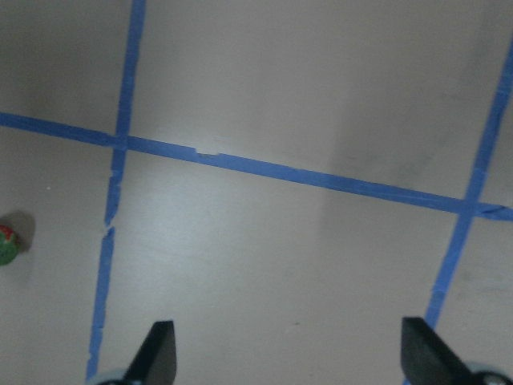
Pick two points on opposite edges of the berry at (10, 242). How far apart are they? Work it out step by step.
Real size ≈ 2.7 cm
Edges: (10, 227), (10, 262)
Size in pixels = 262 - 227 = 35 px
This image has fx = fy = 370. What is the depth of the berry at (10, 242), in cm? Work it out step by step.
Distance = focal length × real size / size in pixels = 370 × 2.7 / 35 = 28.5 cm
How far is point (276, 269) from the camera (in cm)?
27.2
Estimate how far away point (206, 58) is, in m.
0.248
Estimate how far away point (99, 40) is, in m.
0.252
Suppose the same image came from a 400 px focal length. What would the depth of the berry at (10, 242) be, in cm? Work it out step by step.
Distance = focal length × real size / size in pixels = 400 × 2.7 / 35 = 30.9 cm
